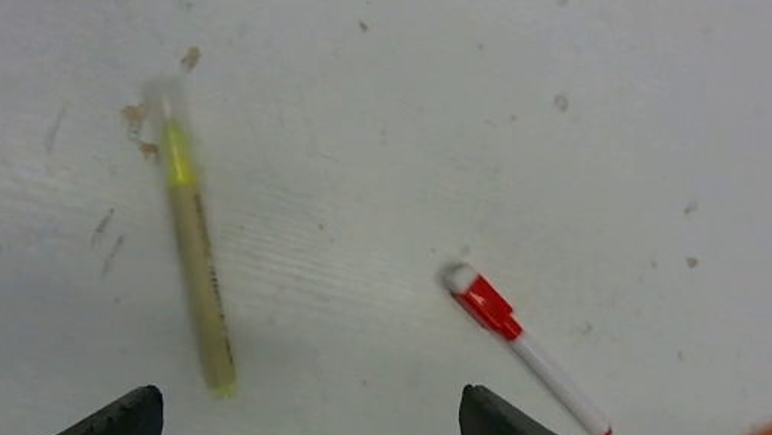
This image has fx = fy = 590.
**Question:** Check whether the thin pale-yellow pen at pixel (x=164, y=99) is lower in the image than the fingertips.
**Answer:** Nope

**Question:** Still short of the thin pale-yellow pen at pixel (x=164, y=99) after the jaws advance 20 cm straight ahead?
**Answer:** Nope

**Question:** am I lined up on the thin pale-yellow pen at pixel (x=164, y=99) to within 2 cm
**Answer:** Nope

